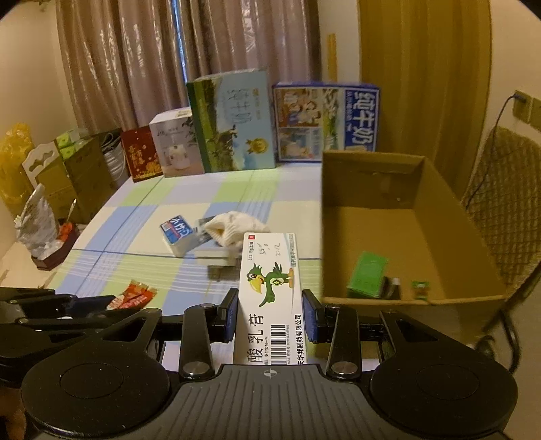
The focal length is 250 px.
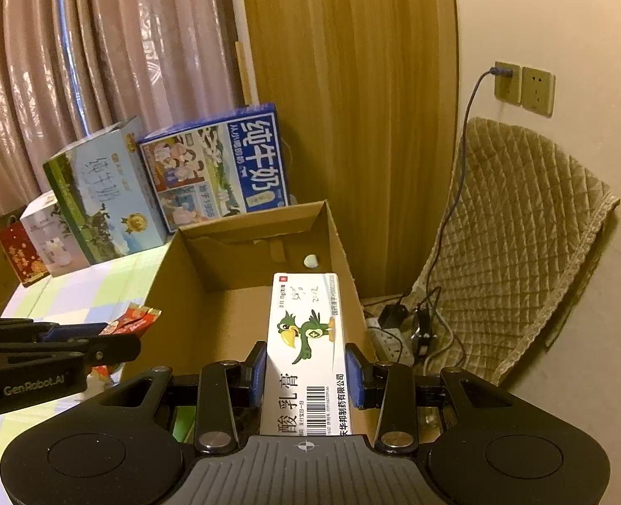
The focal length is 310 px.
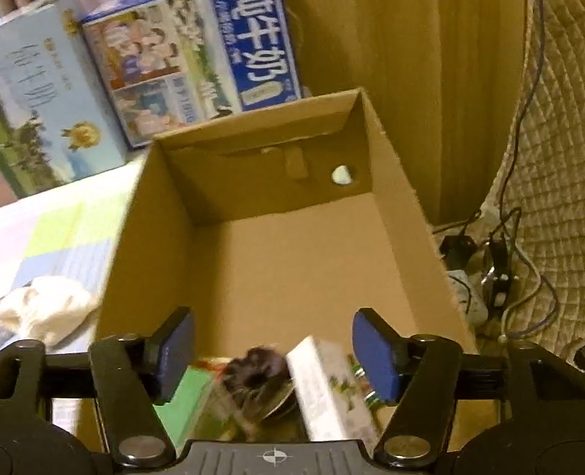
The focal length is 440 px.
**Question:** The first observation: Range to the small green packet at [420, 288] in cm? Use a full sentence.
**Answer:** The camera is separated from the small green packet at [420, 288] by 33.8cm.

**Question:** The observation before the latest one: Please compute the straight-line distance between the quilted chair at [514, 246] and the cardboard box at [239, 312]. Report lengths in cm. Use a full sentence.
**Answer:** Measured in 3D, the distance from the quilted chair at [514, 246] to the cardboard box at [239, 312] is 53.5cm.

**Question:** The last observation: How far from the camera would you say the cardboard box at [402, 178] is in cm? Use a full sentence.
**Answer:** From the look of it, the cardboard box at [402, 178] is 31.2cm from the camera.

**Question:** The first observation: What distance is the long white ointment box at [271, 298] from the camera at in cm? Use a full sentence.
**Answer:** The distance from the camera to the long white ointment box at [271, 298] is 13.6cm.

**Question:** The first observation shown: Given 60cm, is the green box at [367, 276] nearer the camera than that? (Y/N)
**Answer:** Y

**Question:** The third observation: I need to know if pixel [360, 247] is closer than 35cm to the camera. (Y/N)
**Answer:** N

